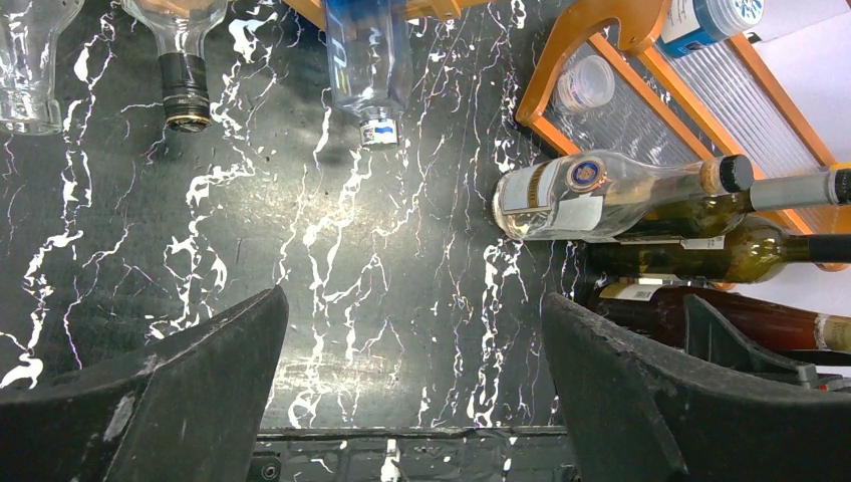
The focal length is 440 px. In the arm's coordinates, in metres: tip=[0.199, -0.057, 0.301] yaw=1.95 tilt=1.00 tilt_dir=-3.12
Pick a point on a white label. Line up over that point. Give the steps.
White label: pixel (680, 22)
Where the gripper would land: (263, 273)
Offset right in the image ≈ 0.349 m
Offset up in the image ≈ 0.243 m
Image right, in the arm's axes = (cos(yaw), sin(yaw)) = (cos(1.95), sin(1.95)) = (-0.370, 0.929)
Image up, in the arm's axes = (-sin(yaw), cos(yaw)) = (-0.929, -0.370)
Move = offset right · image right + offset up · image up = 0.349 · (-0.370, 0.929) + 0.243 · (-0.929, -0.370) = (-0.355, 0.234) m
New position = tip + move = (0.199, -0.057) + (-0.355, 0.234) = (-0.156, 0.177) m
Distance to move = √((-0.355)² + 0.234²) = 0.425 m
Already lined up (within 0.02 m)? 0.425 ≥ 0.02, so no
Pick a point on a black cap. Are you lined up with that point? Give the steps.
Black cap: pixel (182, 65)
Where the gripper would land: (263, 273)
Offset right in the image ≈ -0.072 m
Offset up in the image ≈ 0.142 m
Image right, in the arm's axes = (cos(yaw), sin(yaw)) = (cos(1.95), sin(1.95)) = (-0.370, 0.929)
Image up, in the arm's axes = (-sin(yaw), cos(yaw)) = (-0.929, -0.370)
Move = offset right · image right + offset up · image up = -0.072 · (-0.370, 0.929) + 0.142 · (-0.929, -0.370) = (-0.105, -0.119) m
New position = tip + move = (0.199, -0.057) + (-0.105, -0.119) = (0.094, -0.176) m
Distance to move = √((-0.105)² + (-0.119)²) = 0.159 m
Lined up (within 0.02 m)? 0.159 ≥ 0.02, so no
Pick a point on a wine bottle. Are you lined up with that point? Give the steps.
Wine bottle: pixel (580, 196)
Where the gripper would land: (263, 273)
Offset right in the image ≈ 0.261 m
Offset up in the image ≈ 0.074 m
Image right, in the arm's axes = (cos(yaw), sin(yaw)) = (cos(1.95), sin(1.95)) = (-0.370, 0.929)
Image up, in the arm's axes = (-sin(yaw), cos(yaw)) = (-0.929, -0.370)
Move = offset right · image right + offset up · image up = 0.261 · (-0.370, 0.929) + 0.074 · (-0.929, -0.370) = (-0.165, 0.215) m
New position = tip + move = (0.199, -0.057) + (-0.165, 0.215) = (0.034, 0.158) m
Distance to move = √((-0.165)² + 0.215²) = 0.271 m
Lined up (within 0.02 m)? 0.271 ≥ 0.02, so no
